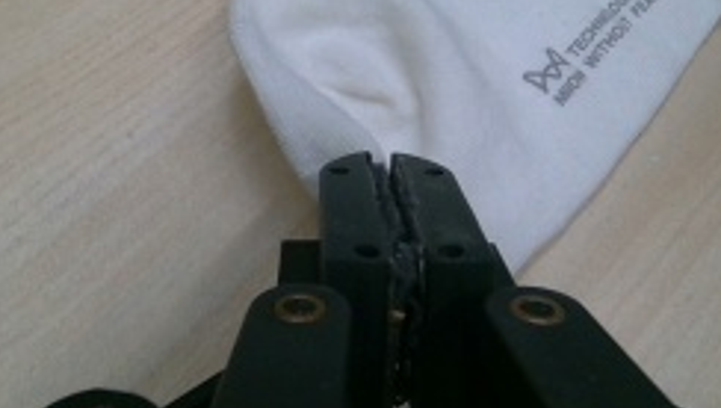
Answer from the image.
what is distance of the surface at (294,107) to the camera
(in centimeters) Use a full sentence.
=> The distance from the camera to the surface at (294,107) is 10 centimetres.
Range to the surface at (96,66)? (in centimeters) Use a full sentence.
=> By my estimate, the surface at (96,66) is 12 centimetres from the camera.
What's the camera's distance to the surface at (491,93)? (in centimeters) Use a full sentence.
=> The scene depth at the surface at (491,93) is 12 centimetres.
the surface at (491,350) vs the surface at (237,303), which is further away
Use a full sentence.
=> Of the pair the surface at (491,350) and the surface at (237,303), the one farther out is the surface at (237,303).
